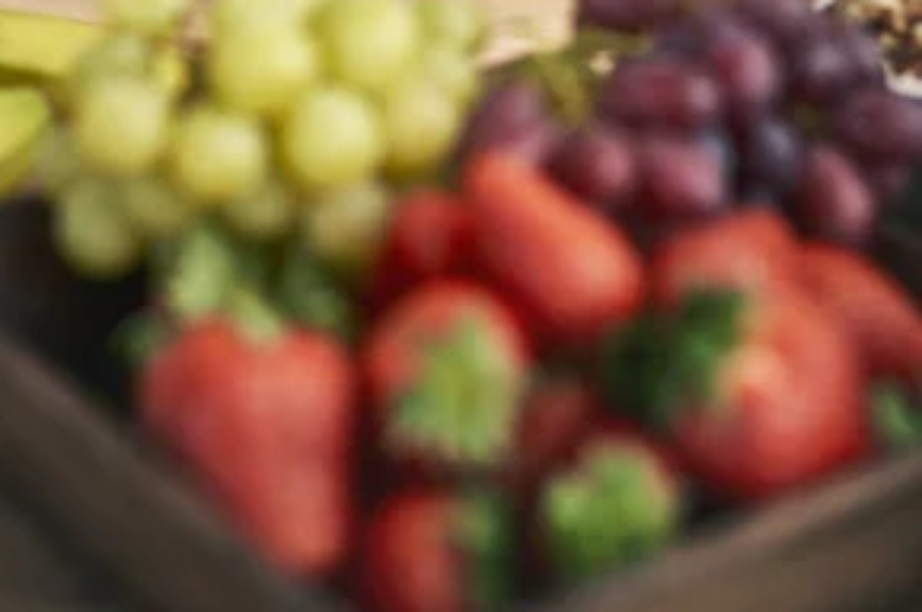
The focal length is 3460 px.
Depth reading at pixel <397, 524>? 83.7 cm
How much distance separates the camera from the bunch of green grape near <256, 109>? 89.1 cm
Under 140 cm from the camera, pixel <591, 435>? yes
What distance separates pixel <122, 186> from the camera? 90.3 cm
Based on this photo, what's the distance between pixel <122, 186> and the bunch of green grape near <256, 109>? 4.3 cm
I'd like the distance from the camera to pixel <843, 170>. 91.6 cm
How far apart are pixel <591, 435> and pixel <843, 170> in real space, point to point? 11.4 cm
